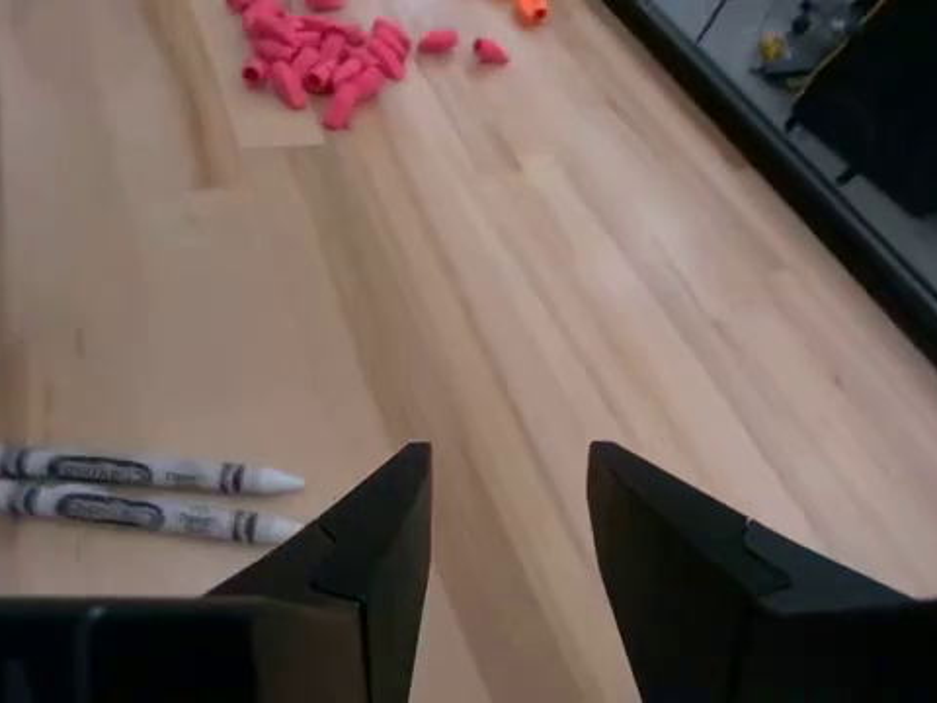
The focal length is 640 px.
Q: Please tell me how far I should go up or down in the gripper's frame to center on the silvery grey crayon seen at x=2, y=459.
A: Down 3.7 centimeters.
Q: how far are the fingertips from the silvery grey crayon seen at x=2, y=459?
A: 16.1 centimeters.
